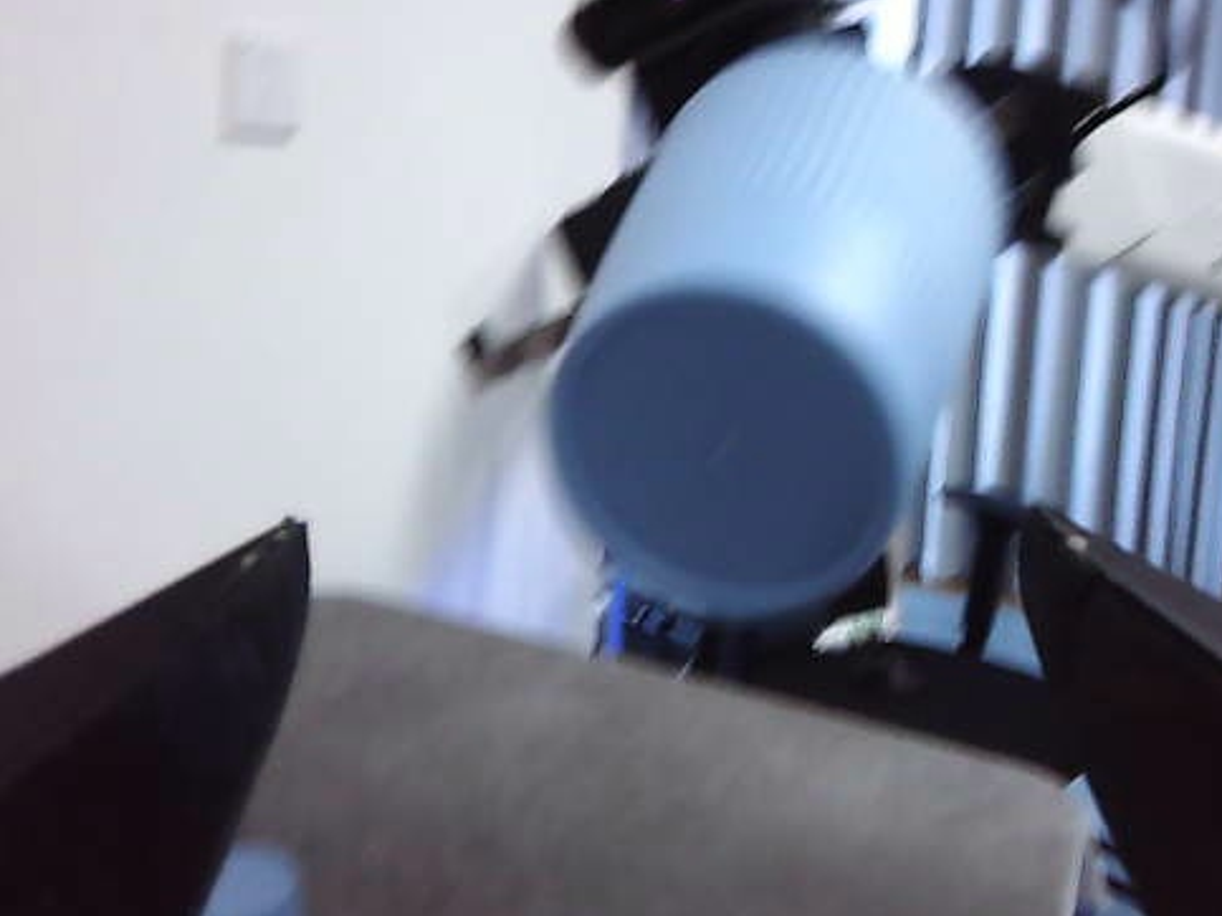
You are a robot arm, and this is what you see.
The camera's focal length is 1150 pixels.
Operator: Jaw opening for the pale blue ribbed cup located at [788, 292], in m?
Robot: 0.065
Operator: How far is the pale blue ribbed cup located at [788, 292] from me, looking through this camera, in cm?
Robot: 18.1
